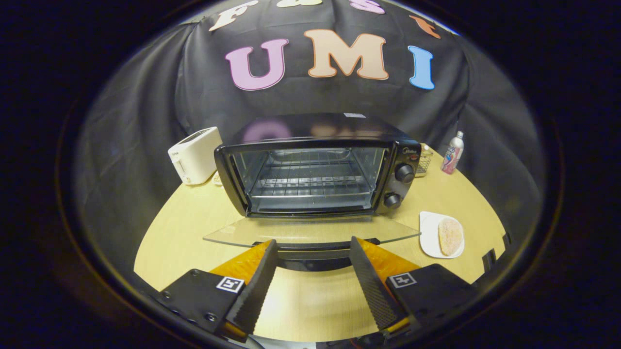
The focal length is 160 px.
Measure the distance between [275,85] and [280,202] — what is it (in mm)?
566

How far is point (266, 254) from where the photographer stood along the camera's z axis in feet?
0.360

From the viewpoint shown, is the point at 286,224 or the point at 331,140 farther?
the point at 286,224

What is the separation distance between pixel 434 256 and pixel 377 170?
247 millimetres

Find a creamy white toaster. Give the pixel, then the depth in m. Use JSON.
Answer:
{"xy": [196, 155], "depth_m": 0.394}

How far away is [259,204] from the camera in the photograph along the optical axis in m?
0.323

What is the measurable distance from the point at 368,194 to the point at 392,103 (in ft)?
1.889

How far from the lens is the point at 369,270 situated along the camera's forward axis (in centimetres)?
8.2

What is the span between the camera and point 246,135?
24.3cm

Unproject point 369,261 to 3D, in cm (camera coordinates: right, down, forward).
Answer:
(4.0, 6.5, 9.4)

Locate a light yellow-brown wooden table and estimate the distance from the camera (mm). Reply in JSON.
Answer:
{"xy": [194, 233], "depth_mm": 283}

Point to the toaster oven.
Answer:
(318, 167)

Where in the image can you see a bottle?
[451,154]

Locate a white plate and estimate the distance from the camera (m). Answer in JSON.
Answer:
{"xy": [429, 237], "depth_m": 0.259}

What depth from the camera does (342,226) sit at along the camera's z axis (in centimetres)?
31.8

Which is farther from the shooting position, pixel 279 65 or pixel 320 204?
pixel 279 65

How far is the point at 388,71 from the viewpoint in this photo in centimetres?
47.2

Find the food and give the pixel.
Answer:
(450, 236)

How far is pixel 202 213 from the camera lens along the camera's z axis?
1.121 feet

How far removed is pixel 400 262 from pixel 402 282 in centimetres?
3.2

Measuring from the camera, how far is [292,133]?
0.238 metres

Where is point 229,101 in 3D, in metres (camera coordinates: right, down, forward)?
(-0.389, -0.422, 0.572)

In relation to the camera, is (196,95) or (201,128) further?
(201,128)
